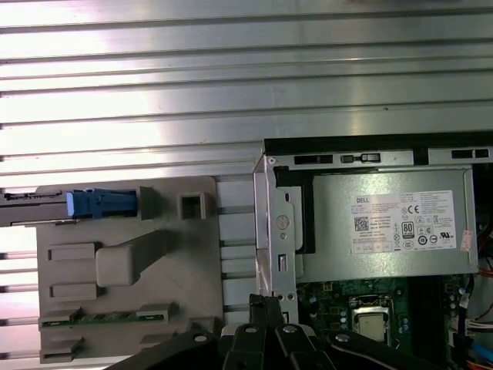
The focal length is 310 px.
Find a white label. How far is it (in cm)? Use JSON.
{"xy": [410, 221], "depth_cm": 21.9}
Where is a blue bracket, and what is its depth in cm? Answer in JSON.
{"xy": [89, 203], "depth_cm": 22.6}
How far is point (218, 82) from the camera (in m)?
0.38
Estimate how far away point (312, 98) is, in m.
0.38
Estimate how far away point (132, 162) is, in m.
0.37
